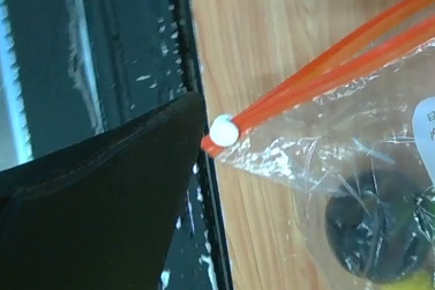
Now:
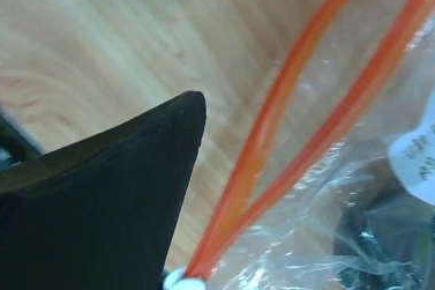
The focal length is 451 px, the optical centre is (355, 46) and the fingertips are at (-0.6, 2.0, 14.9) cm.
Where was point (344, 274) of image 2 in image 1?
[333, 196]
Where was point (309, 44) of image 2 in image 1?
[396, 17]
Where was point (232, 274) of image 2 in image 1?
[258, 144]
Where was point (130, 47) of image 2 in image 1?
out of view
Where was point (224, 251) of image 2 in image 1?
[261, 122]
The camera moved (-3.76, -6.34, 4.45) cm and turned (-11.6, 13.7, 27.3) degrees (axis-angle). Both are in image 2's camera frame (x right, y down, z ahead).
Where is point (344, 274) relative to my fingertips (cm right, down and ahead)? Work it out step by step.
In image 1: (333, 196)
Lens distortion: small
Without the rotation = (333, 196) rotated by (11.6, -13.7, -27.3) degrees = (279, 123)
Parallax in y = 123 − 274 = -151 px
Pixels from centre = 123 − 46 = 77 px
Depth = (focal length × move down − pixels from centre × move ahead) ÷ parallax = (451 × (-6.34) − 77 × 4.45) ÷ (-151) = (-2859.34 − 342.65) ÷ (-151) = -3201.99 ÷ (-151) = 21.2 cm
Right of the camera = (x − centre x) × depth ÷ focal length = (344 − 355) × 21.2 ÷ 451 = -0.5 cm
Down from the camera = (y − centre y) × depth ÷ focal length = (274 − 46) × 21.2 ÷ 451 = 10.7 cm
Offset = (right, down, depth) − fingertips = (-0.5, 10.7, 21.2) − (-0.6, 2.0, 14.9) = (0.1, 8.7, 6.3) cm
Is that point where the fingertips would close? no
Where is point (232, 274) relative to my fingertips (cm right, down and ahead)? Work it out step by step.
In image 1: (258, 144)
Lens distortion: small
Without the rotation = (258, 144) rotated by (11.6, -13.7, -27.3) degrees = (184, 118)
Parallax in y = 118 − 274 = -156 px
Pixels from centre = 118 − 46 = 72 px
Depth = (focal length × move down − pixels from centre × move ahead) ÷ parallax = (451 × (-6.34) − 72 × 4.45) ÷ (-156) = (-2859.34 − 320.4) ÷ (-156) = -3179.74 ÷ (-156) = 20.4 cm
Right of the camera = (x − centre x) × depth ÷ focal length = (232 − 355) × 20.4 ÷ 451 = -5.6 cm
Down from the camera = (y − centre y) × depth ÷ focal length = (274 − 46) × 20.4 ÷ 451 = 10.3 cm
Offset = (right, down, depth) − fingertips = (-5.6, 10.3, 20.4) − (-0.6, 2.0, 14.9) = (-5.0, 8.3, 5.5) cm
Is that point where the fingertips would close? no
